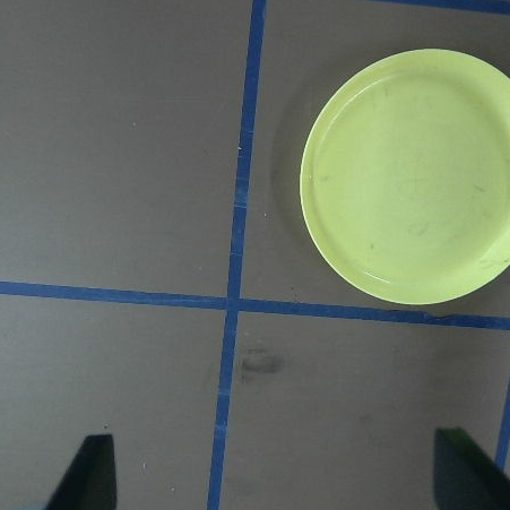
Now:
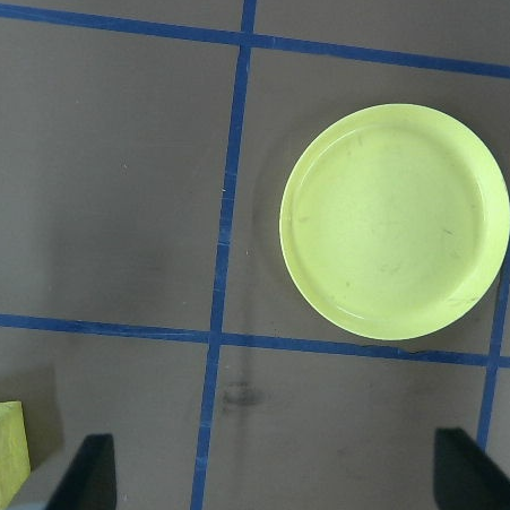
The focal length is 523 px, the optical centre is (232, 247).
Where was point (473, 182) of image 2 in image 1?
[508, 135]
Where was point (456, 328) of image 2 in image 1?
[486, 291]
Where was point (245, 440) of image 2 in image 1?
[266, 407]
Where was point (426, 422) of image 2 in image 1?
[453, 387]
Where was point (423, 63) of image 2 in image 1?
[456, 4]
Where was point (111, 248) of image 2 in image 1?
[122, 212]
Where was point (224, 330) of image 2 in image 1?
[242, 296]
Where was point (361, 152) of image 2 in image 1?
[387, 103]
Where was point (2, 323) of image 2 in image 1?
[13, 292]
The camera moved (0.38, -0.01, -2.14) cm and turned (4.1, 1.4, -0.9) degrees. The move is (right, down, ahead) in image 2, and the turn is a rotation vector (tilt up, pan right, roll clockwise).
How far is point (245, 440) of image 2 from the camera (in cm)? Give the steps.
In image 1: (266, 407)
Lens distortion: small
Without the rotation = (266, 407) rotated by (-4.1, -1.4, 0.9) degrees = (251, 449)
Shift in y = 449 - 440 = 9 px, too small to triangulate
Depth by eye: about 43.3 cm
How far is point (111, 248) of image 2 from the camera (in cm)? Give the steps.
In image 1: (122, 212)
Lens distortion: small
Without the rotation = (122, 212) rotated by (-4.1, -1.4, 0.9) degrees = (109, 248)
Shift in x = 109 - 111 = -2 px, too small to triangulate
Depth by eye: about 41.2 cm
